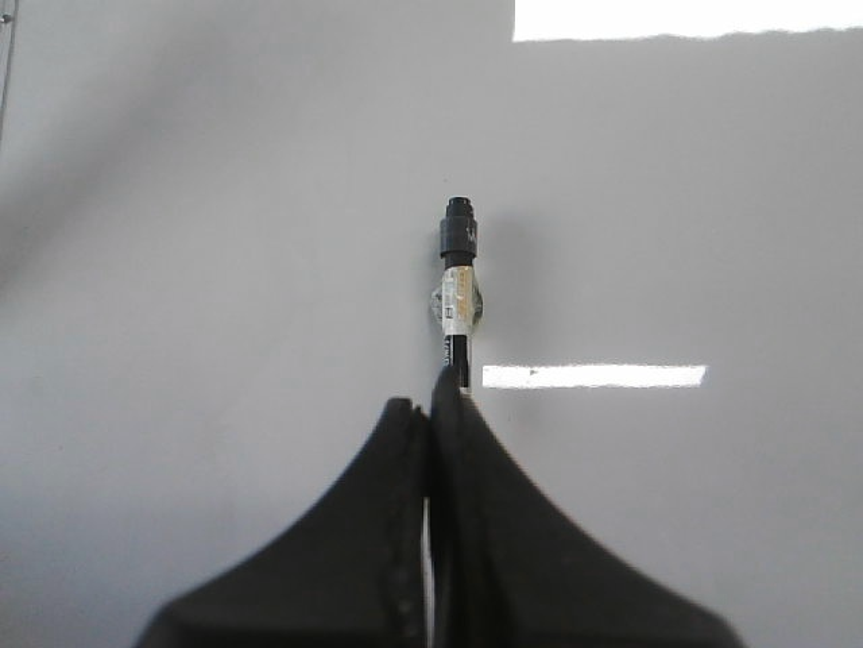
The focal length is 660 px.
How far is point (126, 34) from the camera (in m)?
0.427
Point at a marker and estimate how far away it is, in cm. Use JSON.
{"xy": [460, 293], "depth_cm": 36.0}
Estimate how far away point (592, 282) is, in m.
0.388
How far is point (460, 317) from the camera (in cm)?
35.8
